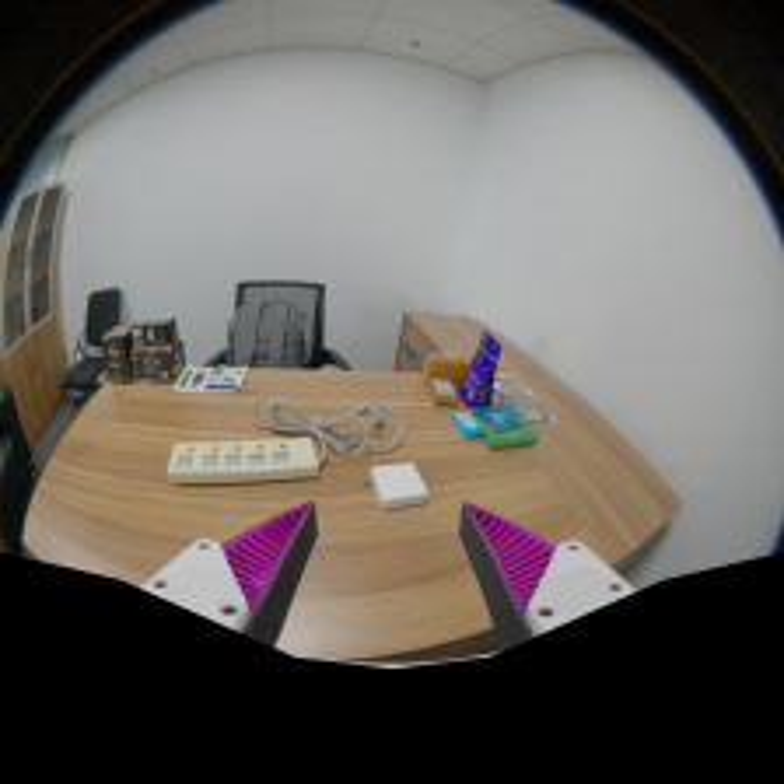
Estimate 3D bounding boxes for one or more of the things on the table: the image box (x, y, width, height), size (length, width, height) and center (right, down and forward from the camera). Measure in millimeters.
white power strip: [168, 438, 150, 45]; [263, 76, 37]; [-254, 124, 464] mm
white square adapter: [371, 462, 56, 46]; [78, 78, 28]; [7, 159, 494] mm

